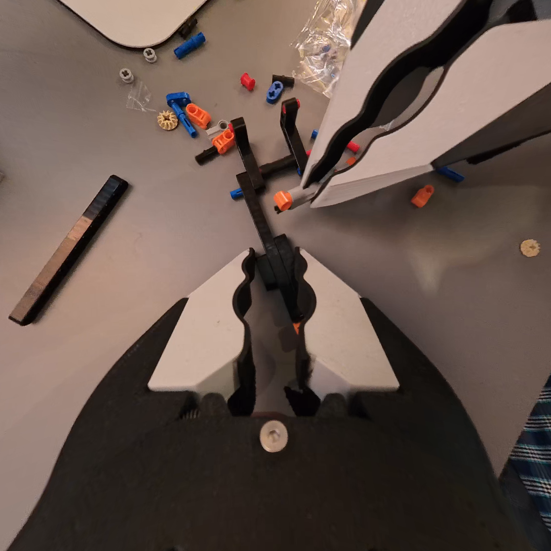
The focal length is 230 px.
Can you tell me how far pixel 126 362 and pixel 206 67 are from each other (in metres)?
0.198

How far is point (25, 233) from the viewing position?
0.142m

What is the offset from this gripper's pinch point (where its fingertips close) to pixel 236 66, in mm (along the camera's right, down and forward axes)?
(-28, -135, 14)

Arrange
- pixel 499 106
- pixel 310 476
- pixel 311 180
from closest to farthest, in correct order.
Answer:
pixel 310 476
pixel 499 106
pixel 311 180

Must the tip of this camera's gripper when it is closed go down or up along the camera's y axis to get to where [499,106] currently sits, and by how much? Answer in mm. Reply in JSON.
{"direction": "up", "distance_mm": 40}

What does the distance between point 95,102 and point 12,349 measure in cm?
16.3

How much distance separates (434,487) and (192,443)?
0.047m

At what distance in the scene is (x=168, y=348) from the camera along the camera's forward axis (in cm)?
7.3

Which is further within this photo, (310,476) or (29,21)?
(29,21)

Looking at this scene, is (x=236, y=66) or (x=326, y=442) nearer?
(x=326, y=442)

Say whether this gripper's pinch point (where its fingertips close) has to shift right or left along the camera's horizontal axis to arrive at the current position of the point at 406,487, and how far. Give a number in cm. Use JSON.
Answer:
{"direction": "right", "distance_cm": 2.4}

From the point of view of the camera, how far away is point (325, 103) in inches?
6.70

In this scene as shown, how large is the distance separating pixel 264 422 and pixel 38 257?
17.4 centimetres

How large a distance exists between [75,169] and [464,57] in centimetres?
20.5

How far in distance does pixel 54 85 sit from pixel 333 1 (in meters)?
0.208

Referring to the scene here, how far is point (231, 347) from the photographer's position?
7.3 cm

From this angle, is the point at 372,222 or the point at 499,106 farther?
the point at 372,222

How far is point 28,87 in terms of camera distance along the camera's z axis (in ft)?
0.495

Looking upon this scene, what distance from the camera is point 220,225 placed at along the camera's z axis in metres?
0.154

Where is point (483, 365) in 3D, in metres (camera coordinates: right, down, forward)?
(0.146, 0.063, 0.161)

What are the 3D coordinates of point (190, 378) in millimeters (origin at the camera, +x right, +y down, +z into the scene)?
(-24, 29, 64)

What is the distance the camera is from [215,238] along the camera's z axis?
0.503 ft

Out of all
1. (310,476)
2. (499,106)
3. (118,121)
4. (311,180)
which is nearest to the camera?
(310,476)

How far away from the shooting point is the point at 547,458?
170 millimetres

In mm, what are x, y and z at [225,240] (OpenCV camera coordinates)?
(-33, -24, 154)

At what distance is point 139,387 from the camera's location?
0.204ft

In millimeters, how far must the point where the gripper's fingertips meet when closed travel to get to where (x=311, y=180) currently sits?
48
